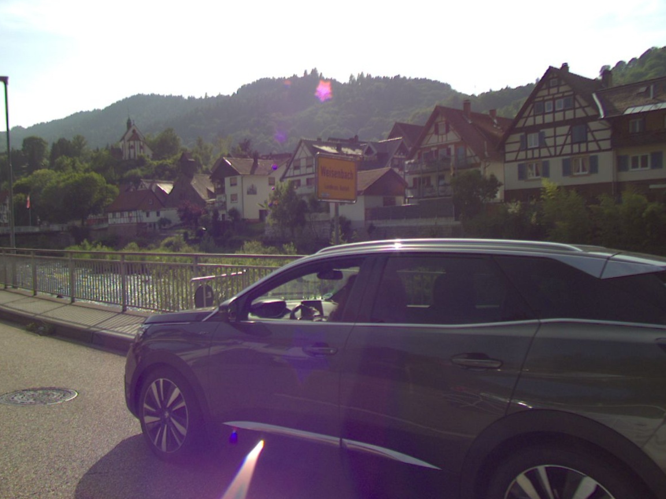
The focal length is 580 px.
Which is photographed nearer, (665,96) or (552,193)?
(552,193)

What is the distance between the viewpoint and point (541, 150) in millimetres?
51736

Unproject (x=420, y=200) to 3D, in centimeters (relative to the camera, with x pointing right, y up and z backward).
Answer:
(895, 501, -6223)

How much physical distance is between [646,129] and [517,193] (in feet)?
35.1

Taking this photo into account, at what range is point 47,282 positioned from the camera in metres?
13.8

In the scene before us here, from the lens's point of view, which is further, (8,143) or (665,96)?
(665,96)

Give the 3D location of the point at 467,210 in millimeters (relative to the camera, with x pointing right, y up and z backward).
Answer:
(11576, 3354, -52505)

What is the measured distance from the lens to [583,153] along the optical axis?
49.5 metres

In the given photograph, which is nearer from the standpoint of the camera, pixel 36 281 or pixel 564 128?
pixel 36 281

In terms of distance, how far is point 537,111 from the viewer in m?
51.7

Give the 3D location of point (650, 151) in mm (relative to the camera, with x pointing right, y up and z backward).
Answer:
(23476, 7236, -46575)

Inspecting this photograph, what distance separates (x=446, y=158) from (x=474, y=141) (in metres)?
3.12

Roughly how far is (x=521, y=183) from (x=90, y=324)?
1895 inches

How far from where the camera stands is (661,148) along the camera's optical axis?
46.1m

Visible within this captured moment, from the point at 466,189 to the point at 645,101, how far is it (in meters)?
14.1

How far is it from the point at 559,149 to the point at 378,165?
103ft

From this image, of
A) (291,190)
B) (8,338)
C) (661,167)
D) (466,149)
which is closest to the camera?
(8,338)

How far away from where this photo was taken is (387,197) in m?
66.2

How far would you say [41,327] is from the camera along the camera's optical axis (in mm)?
10604

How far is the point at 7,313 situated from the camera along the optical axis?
1218 centimetres

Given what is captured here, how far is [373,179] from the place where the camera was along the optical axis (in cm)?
6580

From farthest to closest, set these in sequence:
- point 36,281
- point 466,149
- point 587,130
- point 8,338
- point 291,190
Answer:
1. point 291,190
2. point 466,149
3. point 587,130
4. point 36,281
5. point 8,338

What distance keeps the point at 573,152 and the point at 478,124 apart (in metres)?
17.2
